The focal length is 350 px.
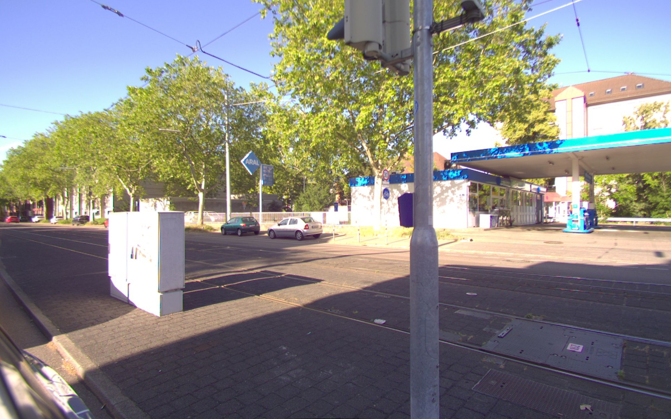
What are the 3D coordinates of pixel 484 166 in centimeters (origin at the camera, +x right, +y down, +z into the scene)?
(1114, -295, 2518)

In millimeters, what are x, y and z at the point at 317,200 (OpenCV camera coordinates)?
(-1192, -680, 31310)

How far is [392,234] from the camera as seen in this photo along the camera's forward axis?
66.7 feet

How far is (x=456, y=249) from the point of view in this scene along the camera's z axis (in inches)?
597

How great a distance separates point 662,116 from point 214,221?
53.7 meters

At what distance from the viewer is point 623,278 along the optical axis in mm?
7117

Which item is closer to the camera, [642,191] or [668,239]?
[668,239]

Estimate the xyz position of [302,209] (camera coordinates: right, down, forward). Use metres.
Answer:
(-2.63, 0.10, 33.12)

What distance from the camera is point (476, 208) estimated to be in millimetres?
24526

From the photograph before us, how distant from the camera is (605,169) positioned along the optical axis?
2739cm

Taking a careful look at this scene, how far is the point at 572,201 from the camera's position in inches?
1691

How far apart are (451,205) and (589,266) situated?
46.6ft

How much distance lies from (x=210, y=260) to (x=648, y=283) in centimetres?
1033

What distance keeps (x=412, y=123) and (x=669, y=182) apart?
1904 inches

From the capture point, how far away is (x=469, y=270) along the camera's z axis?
823cm

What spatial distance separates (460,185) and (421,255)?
12.1 m

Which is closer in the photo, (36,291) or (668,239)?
(36,291)

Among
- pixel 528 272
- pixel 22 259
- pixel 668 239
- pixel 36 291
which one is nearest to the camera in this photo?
pixel 36 291

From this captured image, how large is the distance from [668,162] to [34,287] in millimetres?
33764

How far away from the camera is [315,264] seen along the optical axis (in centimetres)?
965

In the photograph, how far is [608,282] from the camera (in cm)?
667

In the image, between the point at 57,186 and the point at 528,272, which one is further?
the point at 57,186

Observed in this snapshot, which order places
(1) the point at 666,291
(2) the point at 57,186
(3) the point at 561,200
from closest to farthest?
(1) the point at 666,291, (3) the point at 561,200, (2) the point at 57,186
